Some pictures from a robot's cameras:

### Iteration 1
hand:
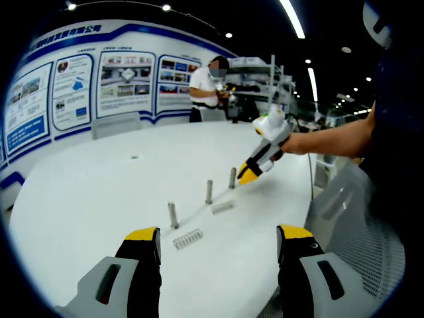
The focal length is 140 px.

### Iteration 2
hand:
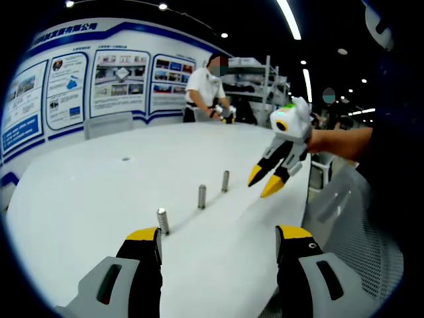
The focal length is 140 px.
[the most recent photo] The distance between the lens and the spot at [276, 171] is 25 centimetres.
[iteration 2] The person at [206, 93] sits 145 centimetres from the camera.
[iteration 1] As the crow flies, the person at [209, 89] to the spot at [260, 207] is 149 centimetres.
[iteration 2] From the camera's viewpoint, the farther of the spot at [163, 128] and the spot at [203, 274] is the spot at [163, 128].
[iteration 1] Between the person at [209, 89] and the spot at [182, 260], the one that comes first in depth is the spot at [182, 260].
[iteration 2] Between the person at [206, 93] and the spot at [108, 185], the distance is 143 centimetres.
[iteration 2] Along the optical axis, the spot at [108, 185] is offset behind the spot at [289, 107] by 9 centimetres.
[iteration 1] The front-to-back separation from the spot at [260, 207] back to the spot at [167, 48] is 142 centimetres.
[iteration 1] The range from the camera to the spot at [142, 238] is 8 centimetres.
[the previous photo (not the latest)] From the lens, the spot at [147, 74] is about 175 centimetres away.
